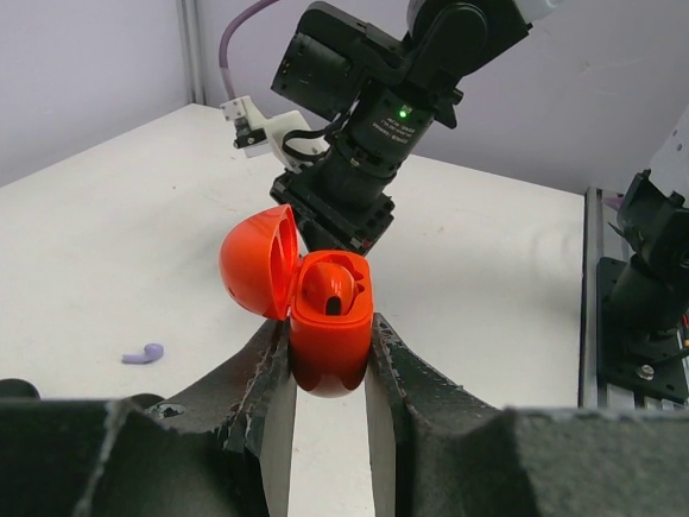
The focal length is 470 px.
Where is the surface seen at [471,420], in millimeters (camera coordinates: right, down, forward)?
(18, 23, 67)

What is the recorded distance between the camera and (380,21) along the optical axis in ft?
2.360

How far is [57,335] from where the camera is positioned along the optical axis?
394 millimetres

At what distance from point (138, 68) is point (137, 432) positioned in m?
0.864

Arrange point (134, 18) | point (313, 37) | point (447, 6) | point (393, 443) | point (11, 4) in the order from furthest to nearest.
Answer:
point (134, 18), point (11, 4), point (313, 37), point (447, 6), point (393, 443)

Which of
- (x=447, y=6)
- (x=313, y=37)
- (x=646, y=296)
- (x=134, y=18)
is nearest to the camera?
(x=447, y=6)

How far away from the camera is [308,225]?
407 mm

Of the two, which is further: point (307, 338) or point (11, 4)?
point (11, 4)

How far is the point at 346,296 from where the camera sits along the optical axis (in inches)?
4.41

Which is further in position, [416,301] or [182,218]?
[182,218]

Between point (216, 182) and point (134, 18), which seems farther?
point (134, 18)

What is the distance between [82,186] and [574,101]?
27.21 inches

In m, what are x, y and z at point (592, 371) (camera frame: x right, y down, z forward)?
(0.221, 0.101, 0.417)

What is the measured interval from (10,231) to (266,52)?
0.512 metres

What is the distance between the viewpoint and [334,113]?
343 mm

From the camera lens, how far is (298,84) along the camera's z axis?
329mm

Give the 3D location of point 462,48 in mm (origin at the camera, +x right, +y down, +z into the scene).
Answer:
(76, -136, 304)

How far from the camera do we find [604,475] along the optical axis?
31 mm

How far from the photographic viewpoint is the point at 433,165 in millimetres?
733

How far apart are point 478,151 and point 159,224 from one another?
50.6cm

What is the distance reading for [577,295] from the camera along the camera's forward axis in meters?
0.503

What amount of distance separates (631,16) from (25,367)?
0.777 meters

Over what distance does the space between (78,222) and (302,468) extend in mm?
402
